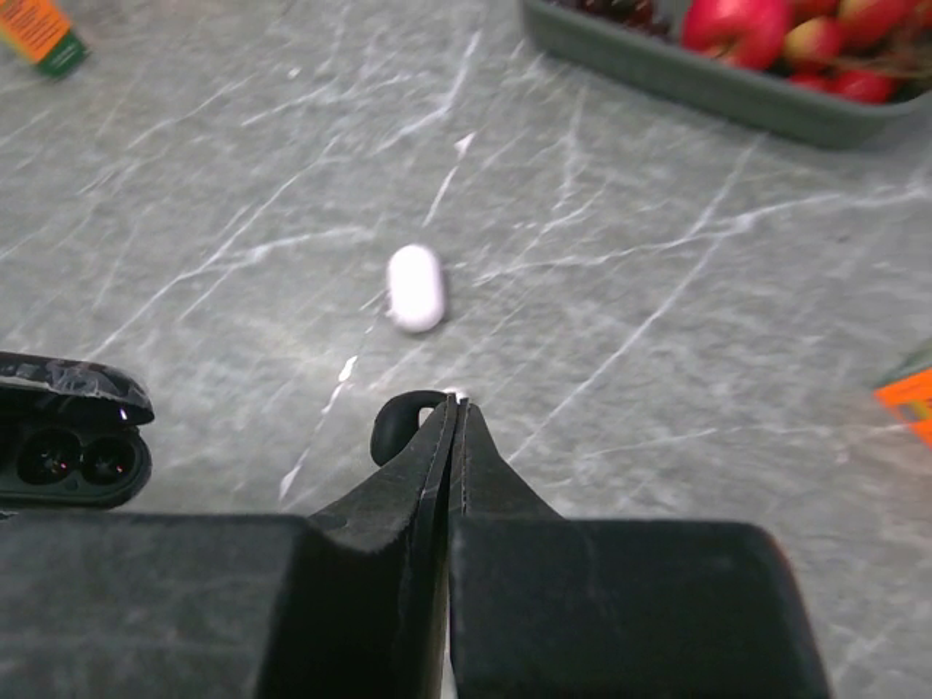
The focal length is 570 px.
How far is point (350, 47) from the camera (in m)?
0.521
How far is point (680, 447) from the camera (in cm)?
38.9
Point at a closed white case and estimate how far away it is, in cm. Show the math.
Position in the image: (415, 287)
Endpoints: (417, 243), (417, 332)
Apparent size = 332 - 243 = 89 px
True size: about 6.6 cm
Distance = focal length * true size / apparent size = 570 * 6.6 / 89 = 42.3 cm
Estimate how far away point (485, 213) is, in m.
0.456
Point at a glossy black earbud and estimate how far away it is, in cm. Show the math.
Position in the image: (391, 428)
Endpoints: (370, 453), (425, 390)
Apparent size = sqrt((425 - 370)^2 + (453 - 390)^2) = 84 px
True size: about 2.1 cm
Distance = focal length * true size / apparent size = 570 * 2.1 / 84 = 14.2 cm
